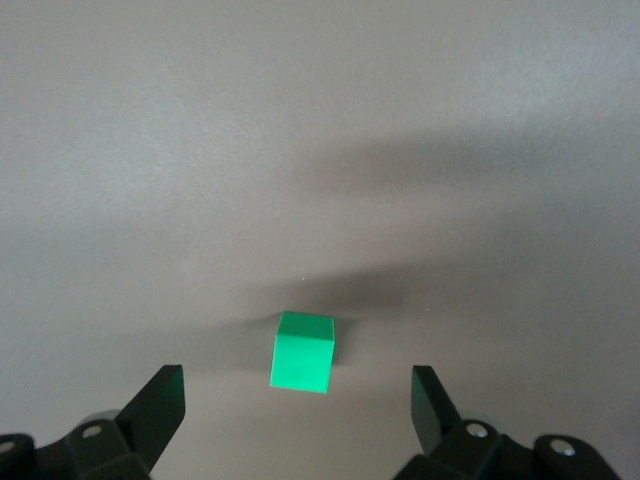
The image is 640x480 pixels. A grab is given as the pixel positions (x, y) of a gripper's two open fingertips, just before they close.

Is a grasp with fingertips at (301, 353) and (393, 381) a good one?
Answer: No

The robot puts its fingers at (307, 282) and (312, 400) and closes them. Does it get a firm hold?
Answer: Yes

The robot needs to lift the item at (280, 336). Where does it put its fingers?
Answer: [[260, 338], [349, 348]]

